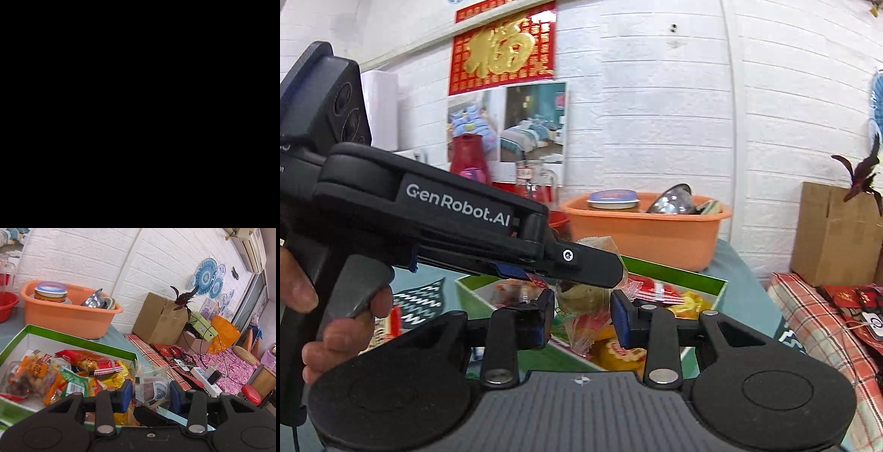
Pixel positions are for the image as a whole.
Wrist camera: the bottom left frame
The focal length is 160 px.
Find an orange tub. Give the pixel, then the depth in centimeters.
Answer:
[64,317], 36.9 centimeters

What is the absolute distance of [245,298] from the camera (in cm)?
172.1

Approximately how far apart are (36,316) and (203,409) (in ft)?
1.341

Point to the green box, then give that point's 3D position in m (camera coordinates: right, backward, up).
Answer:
(81, 342), at (-0.130, -0.336, -0.005)

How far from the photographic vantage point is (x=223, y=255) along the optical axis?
980mm

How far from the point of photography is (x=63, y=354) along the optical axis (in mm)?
262

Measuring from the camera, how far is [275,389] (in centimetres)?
136.2

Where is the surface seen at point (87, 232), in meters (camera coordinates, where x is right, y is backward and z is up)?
(-0.206, -0.471, 0.415)

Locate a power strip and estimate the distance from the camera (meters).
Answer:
(205, 381), 0.645 meters

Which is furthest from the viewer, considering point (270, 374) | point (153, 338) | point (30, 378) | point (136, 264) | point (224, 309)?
point (270, 374)

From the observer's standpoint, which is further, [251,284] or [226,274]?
[251,284]

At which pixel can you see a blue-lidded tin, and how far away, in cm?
[51, 292], 37.4 cm

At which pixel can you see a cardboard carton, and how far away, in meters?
(160, 321), 0.772 meters

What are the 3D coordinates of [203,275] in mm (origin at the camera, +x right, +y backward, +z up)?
(463, -986, 478)

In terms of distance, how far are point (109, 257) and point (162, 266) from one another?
12.32 inches

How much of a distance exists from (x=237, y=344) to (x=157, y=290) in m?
2.259

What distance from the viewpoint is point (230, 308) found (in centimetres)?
160.3

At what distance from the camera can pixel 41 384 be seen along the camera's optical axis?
18.2 centimetres

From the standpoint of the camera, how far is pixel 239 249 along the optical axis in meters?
1.003

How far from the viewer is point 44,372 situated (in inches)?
7.75

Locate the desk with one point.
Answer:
[118,338]

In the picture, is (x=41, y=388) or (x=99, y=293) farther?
(x=99, y=293)

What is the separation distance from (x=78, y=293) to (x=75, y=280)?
0.058m
